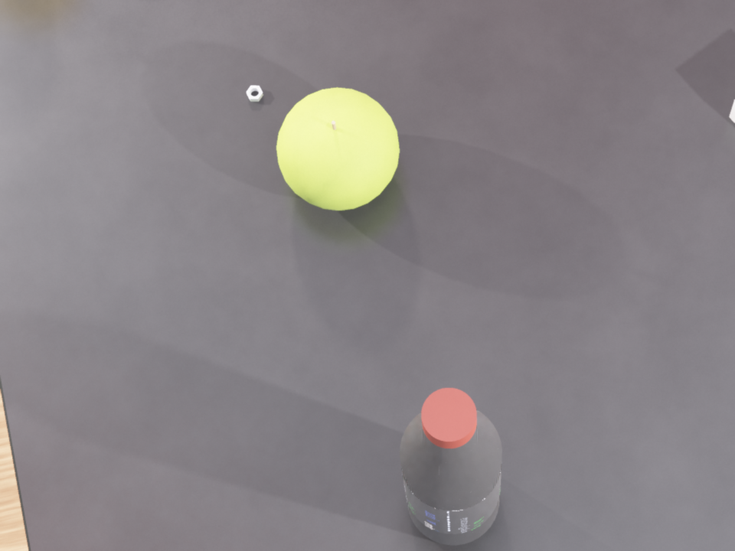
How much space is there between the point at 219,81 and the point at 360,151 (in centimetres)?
14.9

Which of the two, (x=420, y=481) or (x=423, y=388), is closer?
(x=420, y=481)

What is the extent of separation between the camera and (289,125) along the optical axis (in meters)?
1.34

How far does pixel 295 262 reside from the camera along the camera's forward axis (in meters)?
1.38

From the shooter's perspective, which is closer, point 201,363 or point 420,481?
point 420,481

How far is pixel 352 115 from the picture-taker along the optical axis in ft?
4.35

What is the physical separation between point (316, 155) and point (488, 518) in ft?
0.85

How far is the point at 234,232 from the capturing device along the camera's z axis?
1383mm

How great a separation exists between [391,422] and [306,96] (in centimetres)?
24.0

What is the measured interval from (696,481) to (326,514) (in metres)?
0.24

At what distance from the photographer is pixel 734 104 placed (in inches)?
53.84

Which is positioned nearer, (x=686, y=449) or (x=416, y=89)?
(x=686, y=449)

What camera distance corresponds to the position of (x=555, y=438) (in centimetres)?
132.9

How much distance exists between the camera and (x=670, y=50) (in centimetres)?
140.8

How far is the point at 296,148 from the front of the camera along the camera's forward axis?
4.356 feet

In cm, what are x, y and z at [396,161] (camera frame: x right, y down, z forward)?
(1.9, -7.6, 134.7)

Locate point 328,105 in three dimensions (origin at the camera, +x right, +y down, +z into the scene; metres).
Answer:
(-0.025, -0.112, 1.330)
